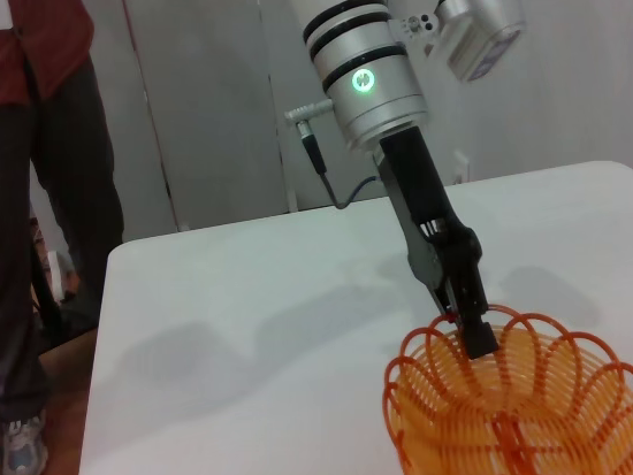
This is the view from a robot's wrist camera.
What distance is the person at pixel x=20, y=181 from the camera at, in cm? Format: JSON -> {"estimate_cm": 131.4}
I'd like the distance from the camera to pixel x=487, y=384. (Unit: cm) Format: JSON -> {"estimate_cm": 42.4}
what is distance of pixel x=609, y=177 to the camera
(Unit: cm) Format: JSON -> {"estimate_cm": 81.3}
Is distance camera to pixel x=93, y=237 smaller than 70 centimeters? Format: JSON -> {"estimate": false}
